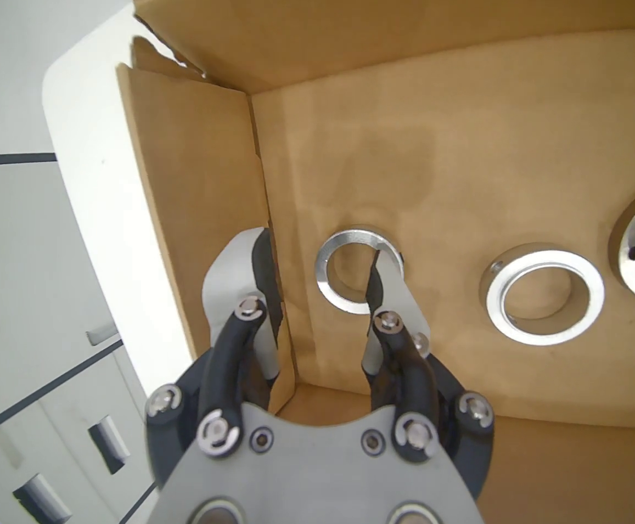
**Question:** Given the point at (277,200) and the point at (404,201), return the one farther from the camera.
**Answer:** The point at (277,200)

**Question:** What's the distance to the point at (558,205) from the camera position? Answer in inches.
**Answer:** ~4.5 in

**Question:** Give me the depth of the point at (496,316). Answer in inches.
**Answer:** ~4.9 in

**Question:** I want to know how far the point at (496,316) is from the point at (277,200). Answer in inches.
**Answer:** ~5.2 in

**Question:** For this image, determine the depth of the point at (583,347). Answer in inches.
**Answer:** ~5.0 in

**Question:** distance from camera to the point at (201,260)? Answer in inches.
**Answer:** ~5.1 in

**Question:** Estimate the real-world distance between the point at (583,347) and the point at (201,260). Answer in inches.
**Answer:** ~7.9 in

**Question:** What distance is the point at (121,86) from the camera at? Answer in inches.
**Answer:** ~3.8 in

